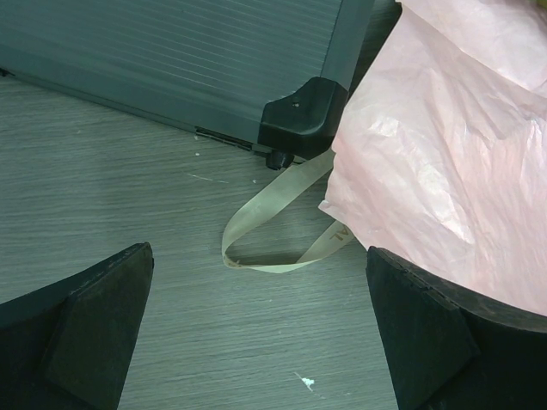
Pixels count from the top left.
**Question:** Depth-wise, the spot at (x=414, y=30) or the spot at (x=143, y=171): which comes first?
**Answer:** the spot at (x=414, y=30)

**Question:** How far away does the spot at (x=331, y=30) sit from the point where this was shot?
**Answer:** 9.3in

**Question:** Need depth of the spot at (x=108, y=211) from the camera.
**Answer:** 12.8in

**Question:** depth of the spot at (x=3, y=24)
**Answer:** 8.8in

